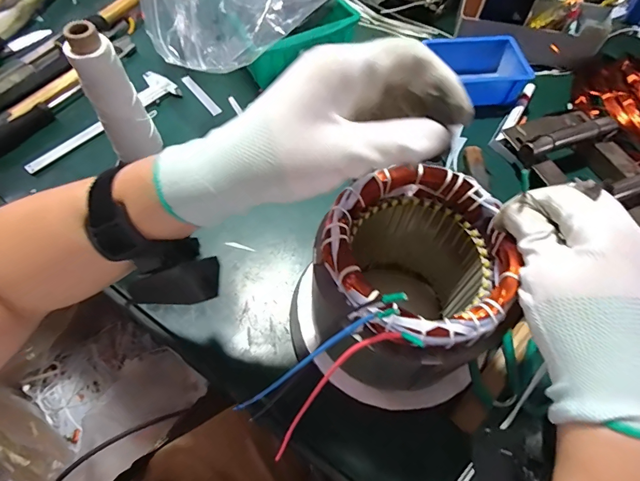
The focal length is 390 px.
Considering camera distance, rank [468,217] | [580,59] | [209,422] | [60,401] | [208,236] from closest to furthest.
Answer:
[468,217] < [208,236] < [209,422] < [580,59] < [60,401]

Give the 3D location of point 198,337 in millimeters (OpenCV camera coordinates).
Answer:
(-129, 102, 415)

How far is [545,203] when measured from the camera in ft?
0.812

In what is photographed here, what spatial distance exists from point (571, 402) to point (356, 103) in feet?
0.647

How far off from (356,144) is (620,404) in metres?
0.184

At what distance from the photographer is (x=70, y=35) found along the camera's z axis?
383 mm

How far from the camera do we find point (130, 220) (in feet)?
0.796

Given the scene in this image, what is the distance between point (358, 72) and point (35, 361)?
2.908 ft

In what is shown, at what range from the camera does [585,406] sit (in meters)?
0.204

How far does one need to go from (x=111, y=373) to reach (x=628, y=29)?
1.232 meters

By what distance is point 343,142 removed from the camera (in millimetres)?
200

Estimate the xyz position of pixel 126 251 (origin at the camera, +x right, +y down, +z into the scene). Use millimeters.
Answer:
(-127, 7, 256)

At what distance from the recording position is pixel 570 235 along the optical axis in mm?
229

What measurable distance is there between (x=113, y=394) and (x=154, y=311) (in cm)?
40.4

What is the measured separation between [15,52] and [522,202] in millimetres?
770

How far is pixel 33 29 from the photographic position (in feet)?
2.154

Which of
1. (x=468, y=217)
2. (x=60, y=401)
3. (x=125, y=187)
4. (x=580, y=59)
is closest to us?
(x=125, y=187)

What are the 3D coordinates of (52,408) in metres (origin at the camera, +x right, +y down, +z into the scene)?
(-0.563, 0.353, 0.824)

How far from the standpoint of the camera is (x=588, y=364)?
20.6cm

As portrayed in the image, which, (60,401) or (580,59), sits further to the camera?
(60,401)

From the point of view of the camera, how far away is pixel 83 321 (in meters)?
0.876

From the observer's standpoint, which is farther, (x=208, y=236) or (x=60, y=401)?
(x=60, y=401)
